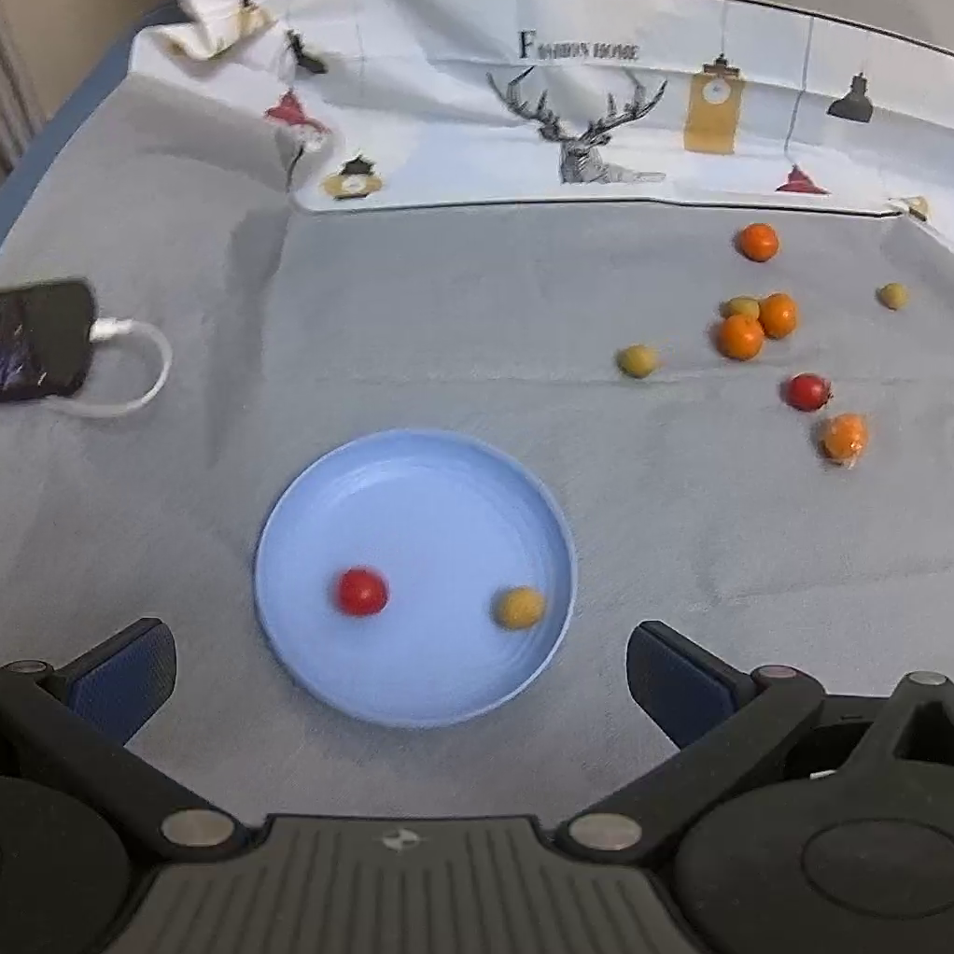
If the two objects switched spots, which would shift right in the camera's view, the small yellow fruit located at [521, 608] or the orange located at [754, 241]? The small yellow fruit.
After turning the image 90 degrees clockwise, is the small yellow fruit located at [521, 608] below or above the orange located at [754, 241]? Above.
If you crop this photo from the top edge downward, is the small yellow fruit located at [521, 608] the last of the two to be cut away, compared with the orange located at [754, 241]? Yes.
